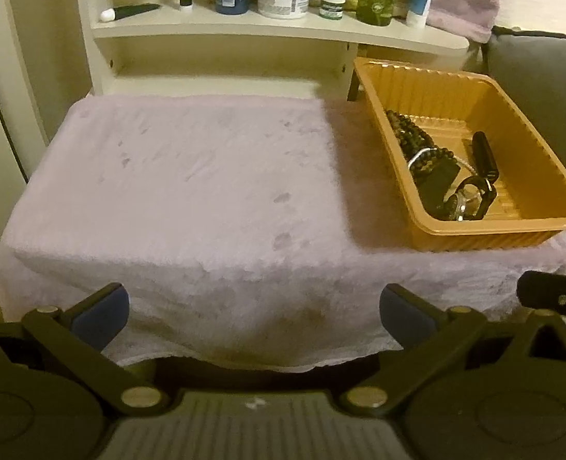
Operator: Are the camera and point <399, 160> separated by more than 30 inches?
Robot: No
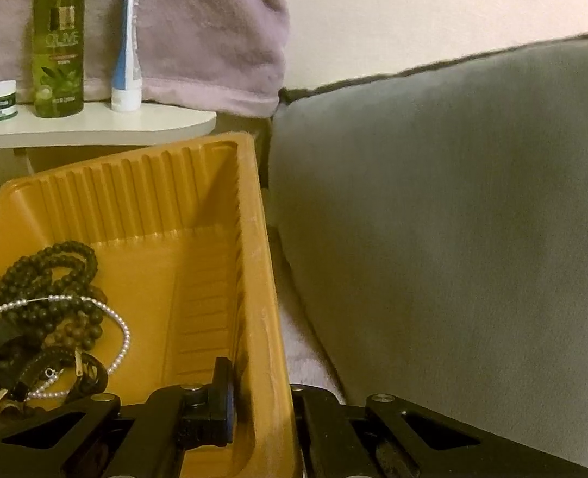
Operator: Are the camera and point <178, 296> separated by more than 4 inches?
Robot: Yes
